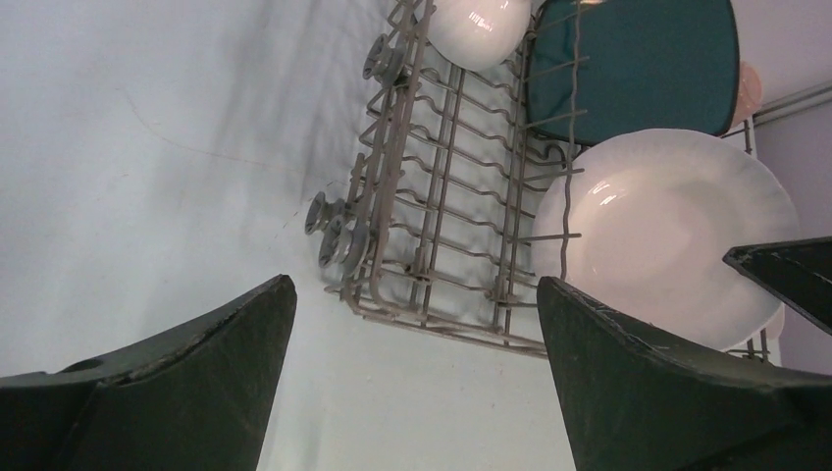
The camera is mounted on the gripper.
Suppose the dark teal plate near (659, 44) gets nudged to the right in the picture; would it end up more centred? No.
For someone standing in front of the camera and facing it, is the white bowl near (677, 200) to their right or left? Left.
